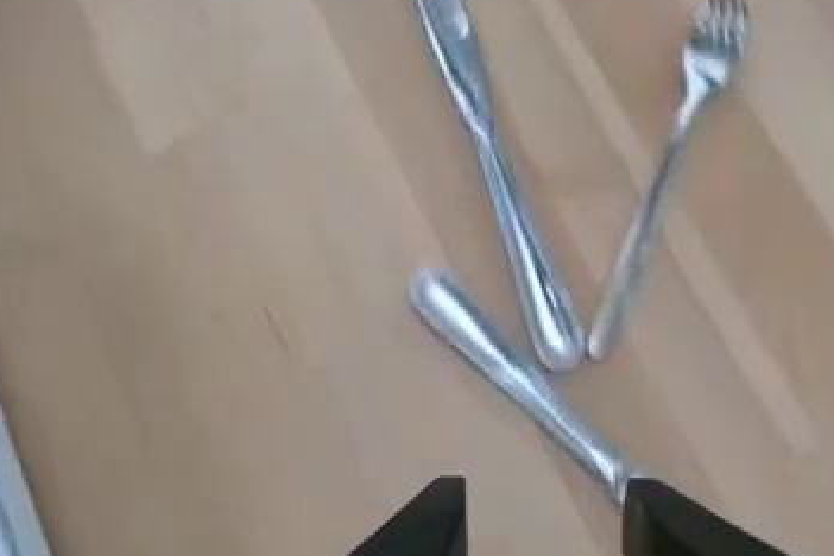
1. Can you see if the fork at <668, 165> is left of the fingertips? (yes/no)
No.
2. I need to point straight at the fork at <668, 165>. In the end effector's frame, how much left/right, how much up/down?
The gripper should go 70 millimetres to the right and 32 millimetres up.
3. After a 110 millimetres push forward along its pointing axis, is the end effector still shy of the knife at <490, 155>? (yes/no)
Yes.
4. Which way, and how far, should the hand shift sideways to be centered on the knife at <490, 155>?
Just about 3 millimetres to the left.
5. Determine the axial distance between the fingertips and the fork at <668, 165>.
About 234 millimetres, forward only.
